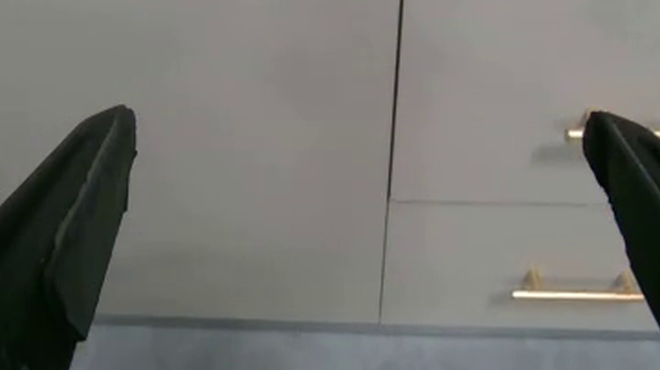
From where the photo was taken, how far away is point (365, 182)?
1.895ft

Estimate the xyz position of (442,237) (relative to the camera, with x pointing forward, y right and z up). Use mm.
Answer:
(642, 118, -54)

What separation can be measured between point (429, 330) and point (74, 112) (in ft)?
1.66

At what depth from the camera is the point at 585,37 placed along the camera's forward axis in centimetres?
43.9

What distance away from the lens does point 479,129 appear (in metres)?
0.51

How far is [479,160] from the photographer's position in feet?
1.79

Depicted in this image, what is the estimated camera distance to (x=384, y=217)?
24.50 inches

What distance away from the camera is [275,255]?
2.273 feet

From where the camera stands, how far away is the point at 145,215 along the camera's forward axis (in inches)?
25.11

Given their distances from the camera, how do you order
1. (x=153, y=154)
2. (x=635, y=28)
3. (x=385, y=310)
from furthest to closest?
(x=385, y=310) > (x=153, y=154) > (x=635, y=28)

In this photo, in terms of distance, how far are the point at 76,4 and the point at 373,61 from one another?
0.23 meters

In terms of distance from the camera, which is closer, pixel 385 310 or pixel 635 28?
pixel 635 28

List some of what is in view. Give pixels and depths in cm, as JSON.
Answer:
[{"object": "drawers", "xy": [616, 88], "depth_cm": 47.4}]

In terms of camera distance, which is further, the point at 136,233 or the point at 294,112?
the point at 136,233

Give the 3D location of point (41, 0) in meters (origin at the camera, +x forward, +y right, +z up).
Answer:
(0.429, -0.211, 0.135)

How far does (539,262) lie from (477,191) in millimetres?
146

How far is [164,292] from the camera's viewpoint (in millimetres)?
770

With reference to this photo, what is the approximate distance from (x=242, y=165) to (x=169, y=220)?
0.13 metres
